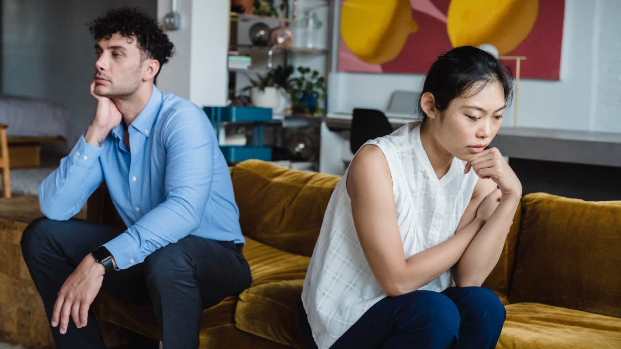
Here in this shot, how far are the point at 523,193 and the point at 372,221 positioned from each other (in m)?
2.77

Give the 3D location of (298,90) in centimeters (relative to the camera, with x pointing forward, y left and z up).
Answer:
(546, 10, 71)

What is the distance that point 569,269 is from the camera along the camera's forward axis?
6.02 feet

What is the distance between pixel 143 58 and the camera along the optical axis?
191cm

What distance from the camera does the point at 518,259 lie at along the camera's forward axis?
1.94m

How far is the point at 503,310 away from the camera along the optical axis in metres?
1.37

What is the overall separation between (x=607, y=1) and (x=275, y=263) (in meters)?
3.31

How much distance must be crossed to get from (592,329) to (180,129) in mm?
1186

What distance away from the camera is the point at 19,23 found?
27.3 ft

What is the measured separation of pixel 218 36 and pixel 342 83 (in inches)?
61.8

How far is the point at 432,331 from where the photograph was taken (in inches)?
49.1

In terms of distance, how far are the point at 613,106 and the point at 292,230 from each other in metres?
2.94

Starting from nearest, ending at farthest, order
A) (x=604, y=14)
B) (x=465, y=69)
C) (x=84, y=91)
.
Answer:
(x=465, y=69) → (x=604, y=14) → (x=84, y=91)

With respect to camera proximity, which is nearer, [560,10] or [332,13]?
[560,10]

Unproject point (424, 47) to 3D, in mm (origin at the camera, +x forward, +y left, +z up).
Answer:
(5117, -899, 1002)

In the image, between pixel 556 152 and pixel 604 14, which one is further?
pixel 604 14

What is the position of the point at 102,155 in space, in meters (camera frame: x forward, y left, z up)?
(1.93, 0.62, 0.06)

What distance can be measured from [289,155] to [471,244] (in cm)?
373

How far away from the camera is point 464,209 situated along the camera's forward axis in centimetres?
152

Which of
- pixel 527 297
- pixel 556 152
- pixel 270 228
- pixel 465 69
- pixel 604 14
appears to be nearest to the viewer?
pixel 465 69

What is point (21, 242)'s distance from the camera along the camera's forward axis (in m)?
1.84

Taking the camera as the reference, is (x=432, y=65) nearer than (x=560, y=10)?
Yes

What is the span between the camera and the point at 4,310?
7.52 feet
